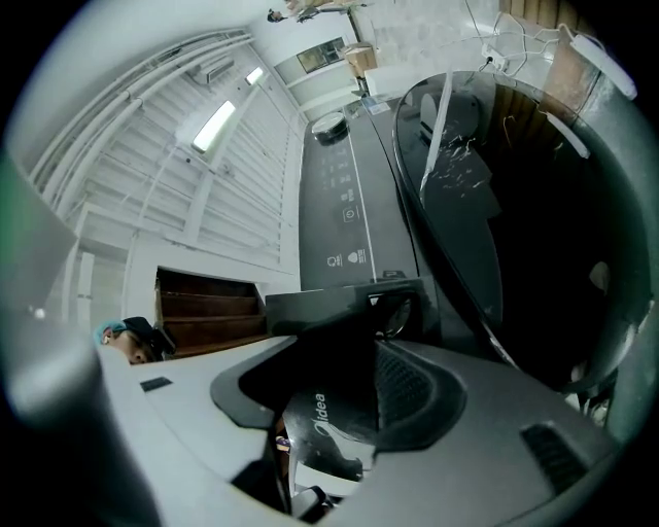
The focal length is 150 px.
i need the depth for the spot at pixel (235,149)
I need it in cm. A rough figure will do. 199cm.
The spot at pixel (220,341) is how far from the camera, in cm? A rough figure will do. 119cm.
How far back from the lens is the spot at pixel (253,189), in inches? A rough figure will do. 94in.
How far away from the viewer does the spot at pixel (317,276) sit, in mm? 176mm.
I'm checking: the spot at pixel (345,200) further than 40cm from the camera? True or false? False.
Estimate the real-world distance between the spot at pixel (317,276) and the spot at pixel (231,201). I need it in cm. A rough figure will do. 247cm.
